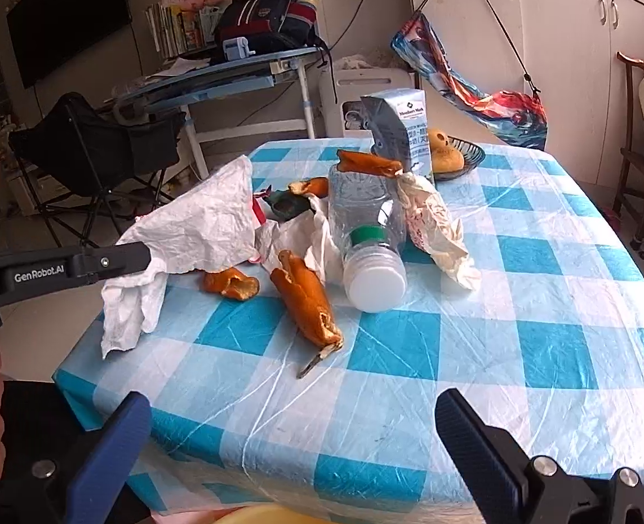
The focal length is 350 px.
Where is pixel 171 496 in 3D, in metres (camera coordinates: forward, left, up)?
(0.241, 0.135, -0.211)

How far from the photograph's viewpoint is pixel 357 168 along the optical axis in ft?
0.94

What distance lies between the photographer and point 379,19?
3.830 feet

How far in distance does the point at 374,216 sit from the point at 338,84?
112.7 cm

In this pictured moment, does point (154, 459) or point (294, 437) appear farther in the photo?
point (154, 459)

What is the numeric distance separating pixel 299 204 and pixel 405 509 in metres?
0.25

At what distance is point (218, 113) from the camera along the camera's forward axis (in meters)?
1.55

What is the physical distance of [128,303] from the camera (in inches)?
7.71

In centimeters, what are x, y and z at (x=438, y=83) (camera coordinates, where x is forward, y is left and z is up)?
(105.4, -41.3, 62.9)

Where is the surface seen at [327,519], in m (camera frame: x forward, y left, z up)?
(0.227, -0.009, -0.209)

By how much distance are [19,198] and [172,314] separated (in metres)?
2.83

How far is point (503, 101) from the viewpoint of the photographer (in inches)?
39.88

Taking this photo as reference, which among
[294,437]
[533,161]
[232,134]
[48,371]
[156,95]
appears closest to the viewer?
[294,437]

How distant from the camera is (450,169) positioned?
37.3 centimetres

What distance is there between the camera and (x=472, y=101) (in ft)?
3.42

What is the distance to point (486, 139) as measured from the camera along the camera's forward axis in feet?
3.83

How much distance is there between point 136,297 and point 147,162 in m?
0.99

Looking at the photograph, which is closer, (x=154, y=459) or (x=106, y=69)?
(x=154, y=459)

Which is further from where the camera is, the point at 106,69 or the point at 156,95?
the point at 106,69

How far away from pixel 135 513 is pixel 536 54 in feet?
5.04

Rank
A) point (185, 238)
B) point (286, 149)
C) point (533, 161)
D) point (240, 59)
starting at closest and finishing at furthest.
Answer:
point (185, 238) < point (533, 161) < point (286, 149) < point (240, 59)

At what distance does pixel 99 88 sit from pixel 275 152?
6.162ft

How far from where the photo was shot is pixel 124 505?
223 mm
